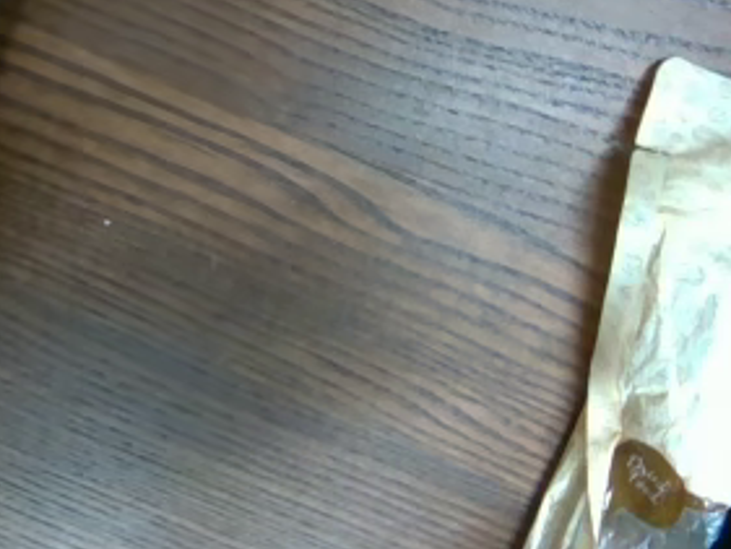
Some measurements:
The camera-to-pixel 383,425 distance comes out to 254mm.
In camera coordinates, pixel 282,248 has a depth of 240mm.
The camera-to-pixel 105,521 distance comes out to 254mm.
